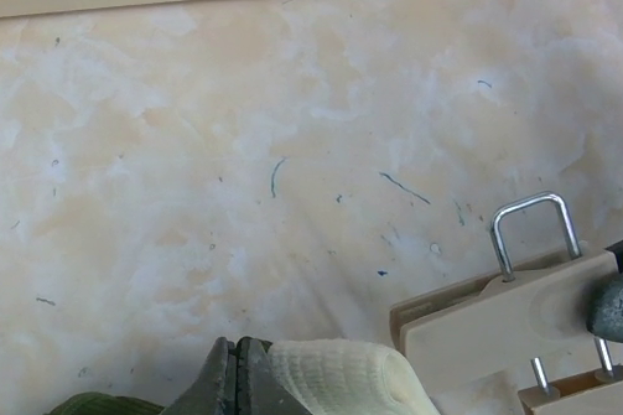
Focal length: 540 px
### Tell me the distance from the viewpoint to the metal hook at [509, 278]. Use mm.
138

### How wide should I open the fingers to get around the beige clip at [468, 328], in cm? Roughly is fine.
2

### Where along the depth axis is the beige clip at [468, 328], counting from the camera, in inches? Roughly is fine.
5

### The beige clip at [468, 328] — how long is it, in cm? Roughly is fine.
5

